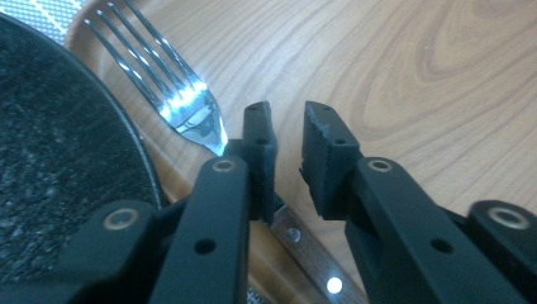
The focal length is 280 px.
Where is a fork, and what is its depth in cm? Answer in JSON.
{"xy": [176, 91], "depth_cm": 12.4}
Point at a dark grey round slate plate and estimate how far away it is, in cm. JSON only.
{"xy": [75, 162], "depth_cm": 10.6}
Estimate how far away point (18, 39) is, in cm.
10.3
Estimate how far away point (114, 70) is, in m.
0.12
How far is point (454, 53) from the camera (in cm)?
13.7
